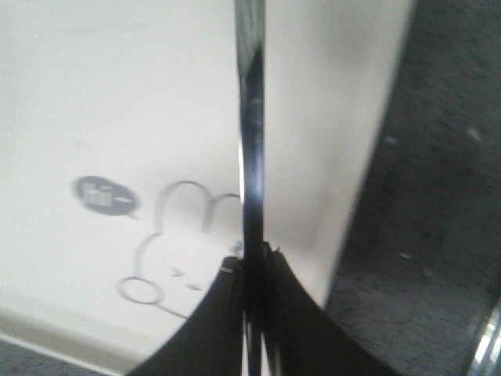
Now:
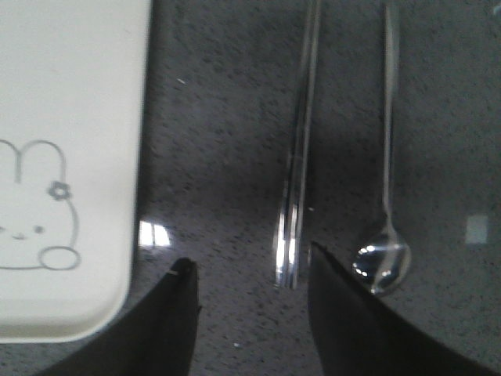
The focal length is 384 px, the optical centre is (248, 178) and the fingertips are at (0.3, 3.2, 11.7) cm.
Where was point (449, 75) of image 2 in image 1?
out of view
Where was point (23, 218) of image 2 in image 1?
[202, 269]
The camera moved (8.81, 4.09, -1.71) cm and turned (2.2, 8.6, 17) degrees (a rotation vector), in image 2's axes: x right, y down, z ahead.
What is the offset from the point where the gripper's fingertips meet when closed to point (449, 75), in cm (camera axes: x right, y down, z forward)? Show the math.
In image 1: out of view, so can't triangulate
Depth by eye ≈ 24.1 cm
Right of the camera = (x - centre x) * depth / focal length = (449 - 248) * 24.1 / 384 = 12.6 cm
Down from the camera = (y - centre y) * depth / focal length = (75 - 178) * 24.1 / 384 = -6.5 cm
Offset = (right, down, depth) - fingertips = (12.6, -6.5, 24.1) - (0.3, 3.2, 11.7) = (12.3, -9.7, 12.4) cm
Would the fingertips close on that exact spot? no
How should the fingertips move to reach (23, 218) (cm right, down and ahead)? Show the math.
In image 1: (202, 269)
Lens distortion: small
With the camera's turn undone = (202, 269) rotated by (-2.2, -8.6, -17) degrees = (174, 305)
Parallax in x = 174 - 23 = 151 px
Pixels from centre = 174 - 248 = -74 px
Depth = (focal length * move right - pixels from centre * move ahead) / parallax = (384 * 8.81 - (-74) * (-1.71)) / 151 = (3383.04 - 126.54) / 151 = 3256.5 / 151 = 21.6 cm
Right of the camera ≈ -12.5 cm
Down from the camera ≈ 2.2 cm
Offset = (right, down, depth) - fingertips = (-12.5, 2.2, 21.6) - (0.3, 3.2, 11.7) = (-12.8, -1.0, 9.9) cm
Would the fingertips close on that exact spot? no
